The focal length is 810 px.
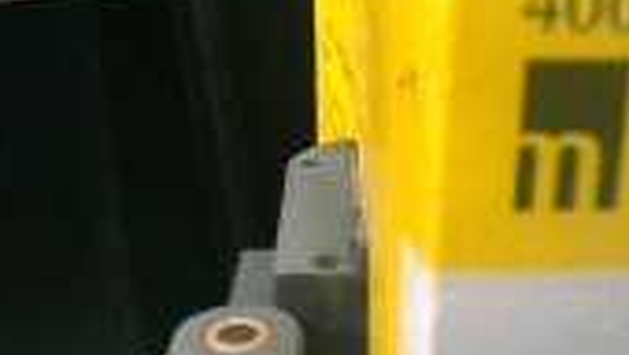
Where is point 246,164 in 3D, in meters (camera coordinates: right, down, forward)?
(-0.151, -0.030, 1.815)

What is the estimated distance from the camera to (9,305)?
1.495m

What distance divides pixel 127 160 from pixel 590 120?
67.06 inches

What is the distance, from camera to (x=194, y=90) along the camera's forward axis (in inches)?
70.09

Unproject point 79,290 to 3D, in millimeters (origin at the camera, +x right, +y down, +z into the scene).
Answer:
(-465, 223, 1625)

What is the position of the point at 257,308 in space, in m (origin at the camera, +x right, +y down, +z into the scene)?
(-0.006, 0.013, 0.079)

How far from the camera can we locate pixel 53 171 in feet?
5.146

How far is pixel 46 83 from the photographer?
61.16 inches

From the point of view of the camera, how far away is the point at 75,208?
1614 mm

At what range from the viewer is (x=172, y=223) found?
1.786 meters

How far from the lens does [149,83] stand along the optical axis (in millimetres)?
1743

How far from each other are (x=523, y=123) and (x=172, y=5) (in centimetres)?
178.0

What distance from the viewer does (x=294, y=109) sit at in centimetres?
173.0

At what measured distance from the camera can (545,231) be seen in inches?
1.83
